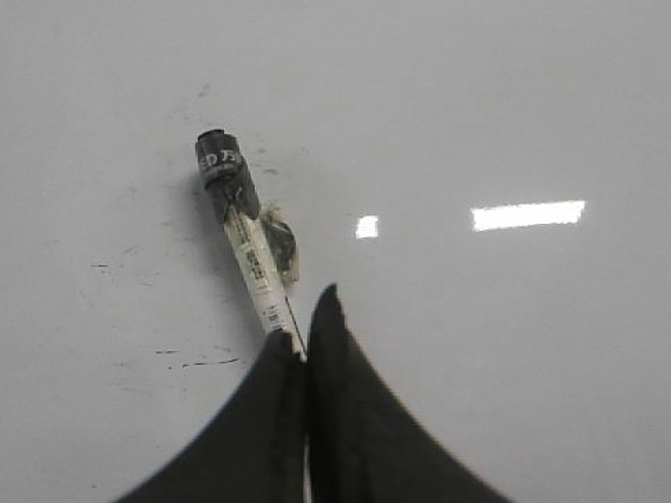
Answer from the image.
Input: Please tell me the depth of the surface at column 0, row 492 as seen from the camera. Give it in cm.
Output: 31.0
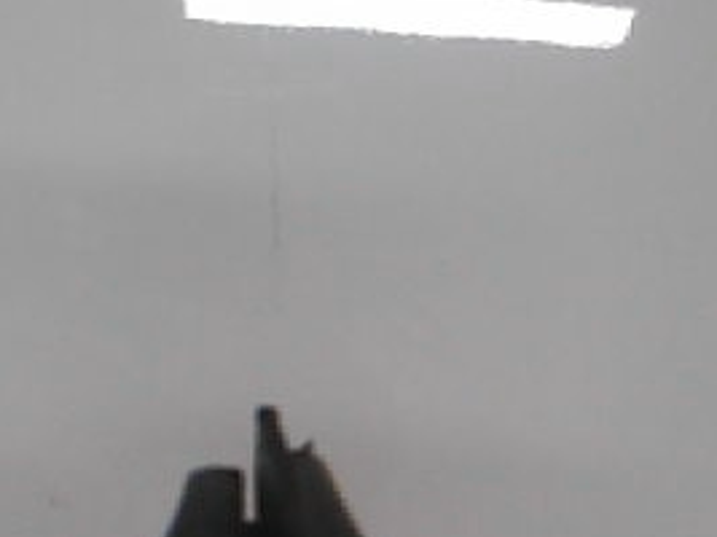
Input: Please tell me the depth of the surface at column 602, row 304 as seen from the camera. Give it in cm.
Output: 31.3
